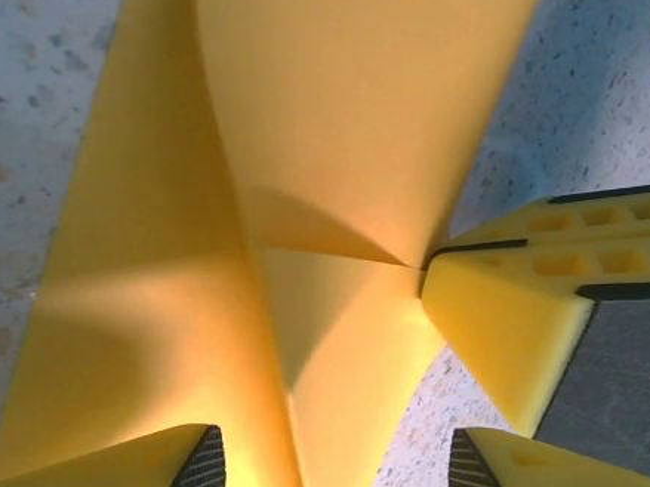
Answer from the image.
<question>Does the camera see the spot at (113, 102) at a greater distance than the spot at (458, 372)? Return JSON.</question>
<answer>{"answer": false}</answer>
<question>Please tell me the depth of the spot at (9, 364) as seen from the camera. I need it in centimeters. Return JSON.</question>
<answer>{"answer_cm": 7.7}</answer>
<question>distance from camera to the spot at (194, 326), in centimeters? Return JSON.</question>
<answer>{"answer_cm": 9.9}</answer>
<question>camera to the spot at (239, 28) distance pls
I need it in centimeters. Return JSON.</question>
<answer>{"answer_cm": 8.3}</answer>
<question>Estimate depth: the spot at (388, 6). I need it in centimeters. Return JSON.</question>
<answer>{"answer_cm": 10.3}</answer>
